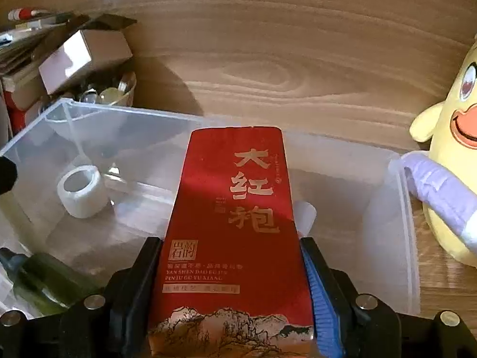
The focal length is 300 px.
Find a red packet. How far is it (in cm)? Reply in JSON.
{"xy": [231, 294], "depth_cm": 9.1}
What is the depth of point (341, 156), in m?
0.17
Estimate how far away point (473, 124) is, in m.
0.13
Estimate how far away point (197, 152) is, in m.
0.16
